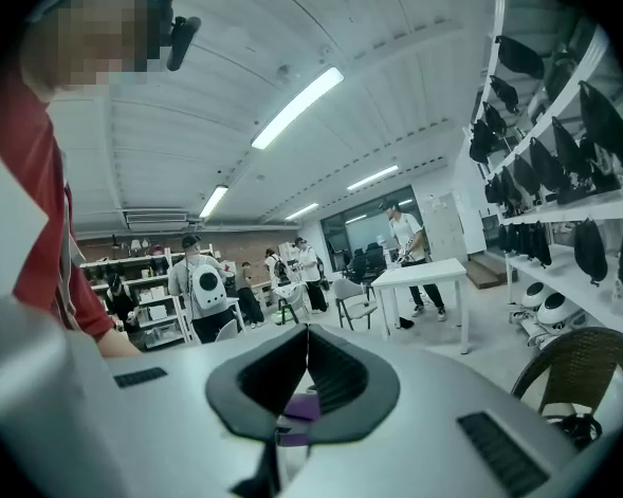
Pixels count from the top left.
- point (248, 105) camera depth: 1349 millimeters
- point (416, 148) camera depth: 2864 millimeters
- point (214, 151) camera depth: 1887 millimeters
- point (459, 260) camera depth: 3175 millimeters
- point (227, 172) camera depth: 2476 millimeters
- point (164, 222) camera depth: 2704 millimeters
